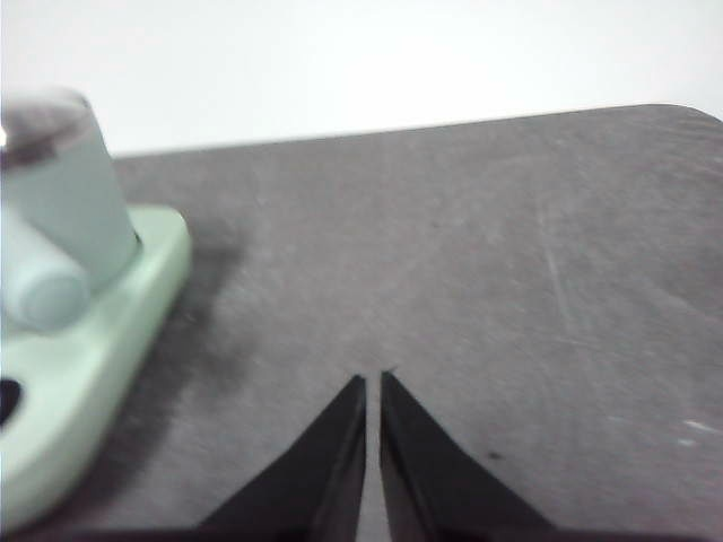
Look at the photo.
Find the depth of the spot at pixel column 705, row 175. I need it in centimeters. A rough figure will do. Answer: 50
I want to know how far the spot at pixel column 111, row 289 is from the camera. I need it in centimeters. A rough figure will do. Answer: 30
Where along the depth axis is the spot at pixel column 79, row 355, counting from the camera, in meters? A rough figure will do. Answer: 0.25
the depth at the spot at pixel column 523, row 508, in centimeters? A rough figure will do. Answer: 7
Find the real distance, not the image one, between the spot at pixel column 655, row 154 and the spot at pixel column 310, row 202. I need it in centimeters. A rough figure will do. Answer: 37
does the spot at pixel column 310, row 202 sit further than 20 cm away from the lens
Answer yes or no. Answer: Yes
